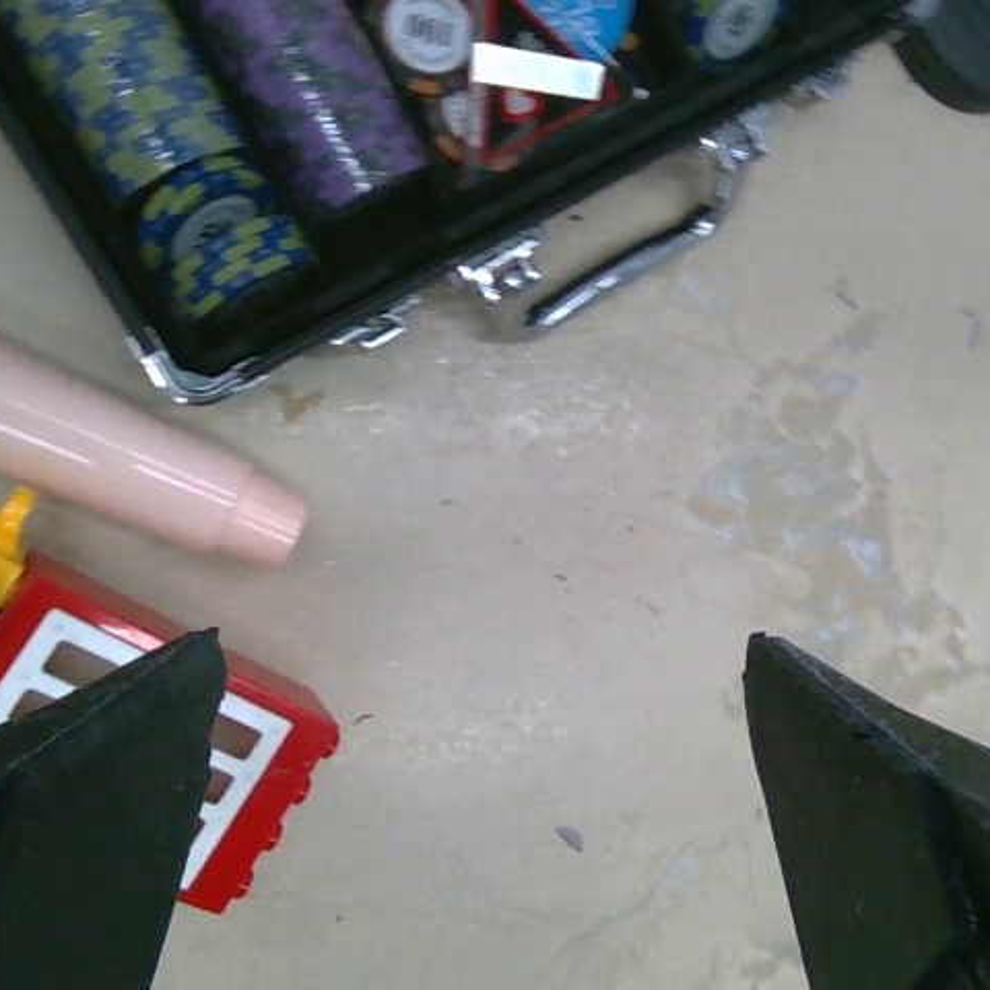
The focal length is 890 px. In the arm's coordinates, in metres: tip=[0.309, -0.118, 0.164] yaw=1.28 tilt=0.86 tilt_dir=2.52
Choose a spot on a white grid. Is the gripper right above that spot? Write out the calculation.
White grid: pixel (58, 630)
Where the gripper would land: (337, 558)
Error right in the image ≈ -0.077 m
Error up in the image ≈ -0.012 m
Image right, in the arm's axes = (cos(yaw), sin(yaw)) = (cos(1.28), sin(1.28)) = (0.287, 0.958)
Image up, in the arm's axes = (-sin(yaw), cos(yaw)) = (-0.958, 0.287)
Move = error right * image right + error up * image up = -0.077 * (0.287, 0.958) + (-0.012) * (-0.958, 0.287) = (-0.011, -0.077) m
Target = tip + move = (0.309, -0.118) + (-0.011, -0.077) = (0.298, -0.195) m
Length of the move = sqrt((-0.011)^2 + (-0.077)^2) = 0.078 m
Lined up (within 0.02 m)? 0.078 >= 0.02, so no
